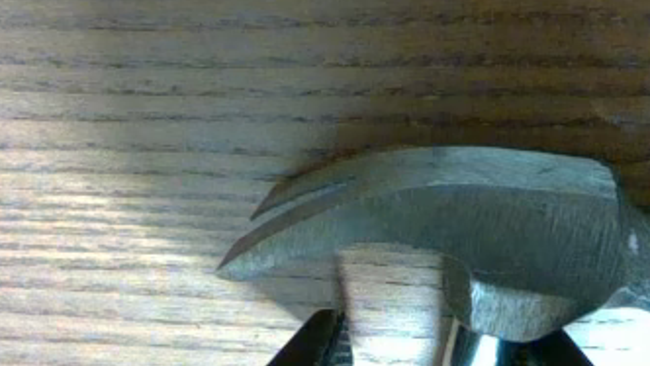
Input: What distance is the point at <511, 294> from the camera at, in m? Leave out the unit.
Output: 0.076
Input: How far is the point at <551, 38> from where the picture was taken, in m? Leave out the unit.
Output: 0.072
Input: the depth at the point at <128, 4>, in m? Leave out the unit.
Output: 0.087
Input: How far from the camera would you say the point at <186, 110> is, in m? Leave out the unit.
Output: 0.092
Input: How far off is the point at <390, 91> from whoever took this picture, in m? Leave out the unit.
Output: 0.082
Input: I'm wondering how far the point at <390, 91> is from the point at <511, 294>. Use m. Leave out the unit.
Output: 0.030
